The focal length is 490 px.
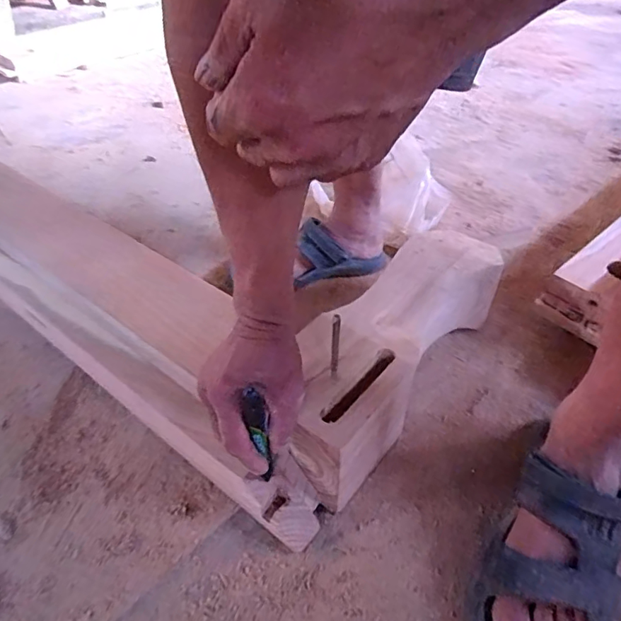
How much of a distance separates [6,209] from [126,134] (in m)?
0.521

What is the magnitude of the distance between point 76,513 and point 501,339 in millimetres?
587

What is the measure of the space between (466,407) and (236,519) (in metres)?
0.305

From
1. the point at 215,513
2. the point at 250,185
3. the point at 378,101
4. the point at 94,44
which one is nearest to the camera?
the point at 378,101

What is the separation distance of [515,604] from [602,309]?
1.289 feet

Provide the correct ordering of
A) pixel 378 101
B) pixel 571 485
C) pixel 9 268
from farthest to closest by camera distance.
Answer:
pixel 9 268 > pixel 571 485 > pixel 378 101

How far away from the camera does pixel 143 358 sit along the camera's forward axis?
1.909 ft

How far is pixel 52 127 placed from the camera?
1.323 metres

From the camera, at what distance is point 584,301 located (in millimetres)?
651

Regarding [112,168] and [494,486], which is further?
[112,168]

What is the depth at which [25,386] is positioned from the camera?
0.652 m

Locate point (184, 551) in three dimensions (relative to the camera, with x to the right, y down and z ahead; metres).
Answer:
(-0.127, 0.242, 0.488)

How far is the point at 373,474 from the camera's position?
0.546 metres

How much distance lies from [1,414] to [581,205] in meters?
1.089

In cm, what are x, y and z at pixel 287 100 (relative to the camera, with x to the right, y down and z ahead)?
(-0.9, -8.6, 19.9)

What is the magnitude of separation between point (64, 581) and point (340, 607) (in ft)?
0.885

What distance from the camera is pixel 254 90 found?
19.9 cm

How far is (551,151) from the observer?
119.1 centimetres

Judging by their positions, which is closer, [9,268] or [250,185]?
[250,185]

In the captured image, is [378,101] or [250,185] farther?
[250,185]

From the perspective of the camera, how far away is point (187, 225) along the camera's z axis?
0.979 metres

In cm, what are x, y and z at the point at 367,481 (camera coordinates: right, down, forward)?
(6.3, 19.0, 54.1)

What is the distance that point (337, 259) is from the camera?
0.801m
